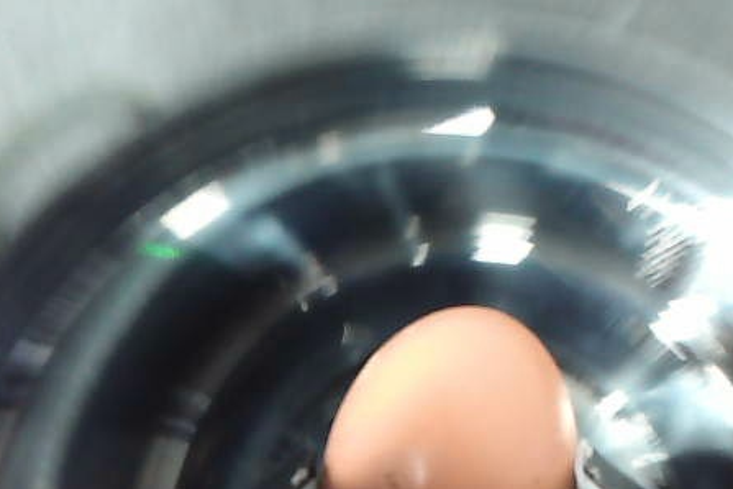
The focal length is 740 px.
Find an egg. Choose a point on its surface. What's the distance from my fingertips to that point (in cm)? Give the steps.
Where the fingertips would meet: pixel (446, 466), depth ~ 13.4 cm
Egg: pixel (446, 475), depth ~ 10.7 cm
Forward = object depth - fingertip depth = 10.7 - 13.4 = -2.7 cm
Right of the fingertips ~ 0.0 cm
Down from the fingertips ~ -0.4 cm
Total distance = sqrt(forward**2 + right**2 + down**2) = sqrt((-2.7)**2 + 0.0**2 + (-0.4)**2) = 2.7 cm
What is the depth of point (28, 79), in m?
0.35
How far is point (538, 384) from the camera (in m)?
0.12
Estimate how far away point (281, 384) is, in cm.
22.6
